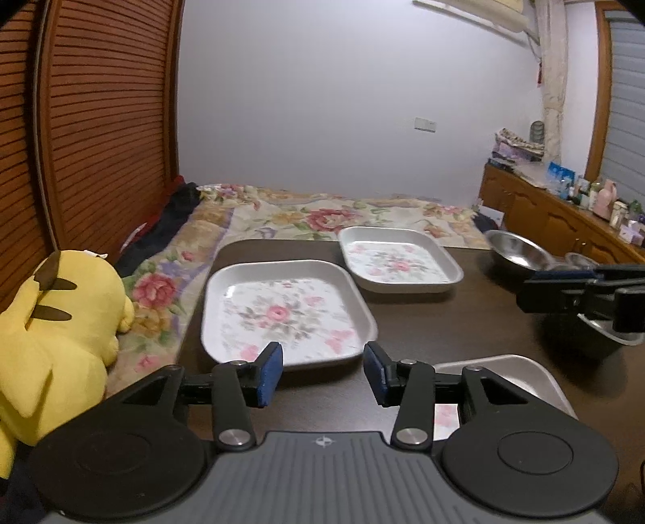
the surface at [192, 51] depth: 1.44 m.
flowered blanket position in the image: [322, 213]
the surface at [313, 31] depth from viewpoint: 1.47 m.
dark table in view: Yes.
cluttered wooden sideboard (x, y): [544, 217]
